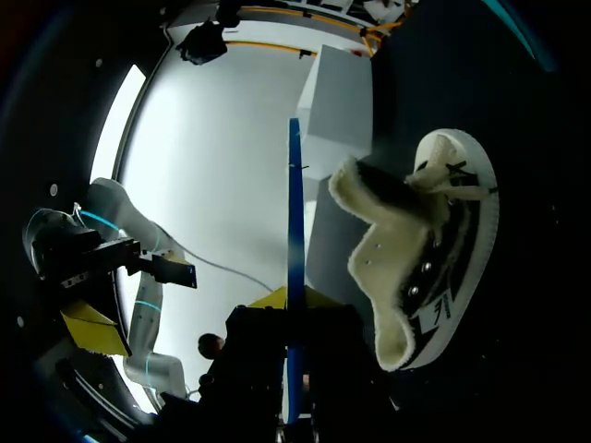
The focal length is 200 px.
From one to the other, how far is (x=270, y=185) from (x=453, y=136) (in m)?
1.489

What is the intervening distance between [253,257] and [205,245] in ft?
1.372

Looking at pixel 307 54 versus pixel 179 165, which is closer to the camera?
pixel 307 54

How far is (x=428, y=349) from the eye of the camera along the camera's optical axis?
12.2 centimetres

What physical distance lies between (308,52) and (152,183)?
1658 millimetres

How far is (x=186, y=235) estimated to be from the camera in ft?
4.779

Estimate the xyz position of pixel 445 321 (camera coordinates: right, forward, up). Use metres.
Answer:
(0.129, 0.113, -0.089)

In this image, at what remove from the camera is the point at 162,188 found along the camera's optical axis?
1403 mm

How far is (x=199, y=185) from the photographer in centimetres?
145.7

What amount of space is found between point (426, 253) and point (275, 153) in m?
1.559

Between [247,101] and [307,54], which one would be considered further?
[247,101]

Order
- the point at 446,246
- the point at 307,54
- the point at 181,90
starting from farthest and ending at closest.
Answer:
the point at 181,90 → the point at 307,54 → the point at 446,246

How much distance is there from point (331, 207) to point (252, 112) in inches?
53.54

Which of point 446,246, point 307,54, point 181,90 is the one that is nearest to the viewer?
point 446,246

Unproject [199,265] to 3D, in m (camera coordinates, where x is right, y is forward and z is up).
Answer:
(-0.827, 1.480, -0.397)

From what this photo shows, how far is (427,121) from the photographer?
20.6 cm

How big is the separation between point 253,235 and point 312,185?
2.067 feet

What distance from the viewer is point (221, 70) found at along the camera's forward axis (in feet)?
4.636

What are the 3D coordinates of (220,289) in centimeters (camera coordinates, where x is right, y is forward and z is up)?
(-65.6, 151.5, -60.9)

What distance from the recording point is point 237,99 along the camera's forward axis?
1.459 m

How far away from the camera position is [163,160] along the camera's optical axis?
1386mm

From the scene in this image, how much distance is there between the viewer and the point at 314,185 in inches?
62.54

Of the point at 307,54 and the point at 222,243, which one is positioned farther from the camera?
the point at 222,243
